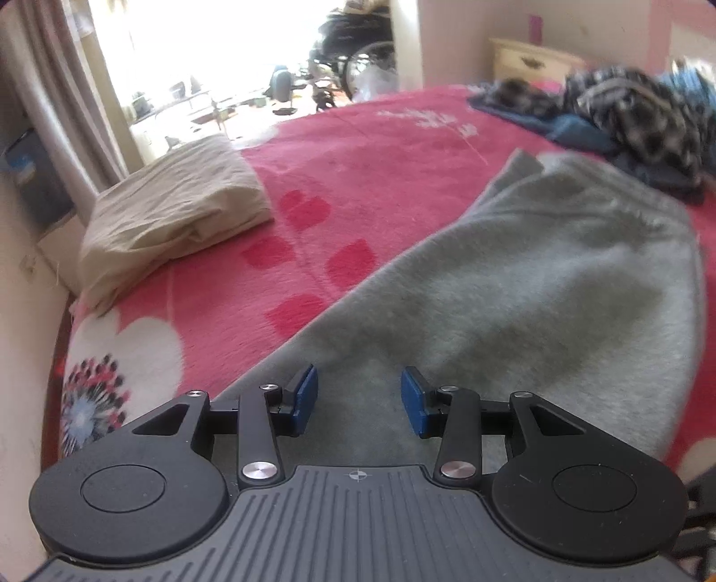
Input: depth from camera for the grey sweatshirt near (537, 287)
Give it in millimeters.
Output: About 191 mm.
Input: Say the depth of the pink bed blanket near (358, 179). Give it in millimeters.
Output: I'd estimate 366 mm.
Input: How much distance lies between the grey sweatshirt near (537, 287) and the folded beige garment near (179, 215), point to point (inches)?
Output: It's about 11.9 in.
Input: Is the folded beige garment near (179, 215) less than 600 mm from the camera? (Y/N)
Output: Y
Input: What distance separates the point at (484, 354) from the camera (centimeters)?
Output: Roughly 17.2 cm from the viewpoint.
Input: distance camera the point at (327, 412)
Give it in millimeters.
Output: 159 mm, roughly.
